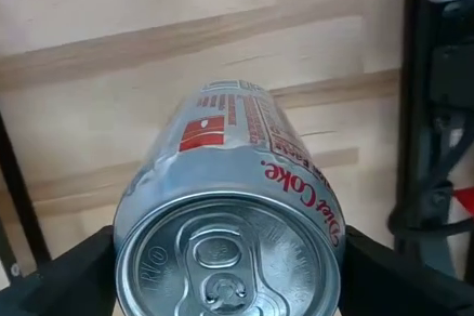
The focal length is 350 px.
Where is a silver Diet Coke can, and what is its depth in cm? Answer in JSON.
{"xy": [227, 263], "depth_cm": 8.9}
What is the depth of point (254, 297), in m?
0.091
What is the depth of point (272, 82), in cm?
20.8
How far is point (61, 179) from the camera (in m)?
0.226
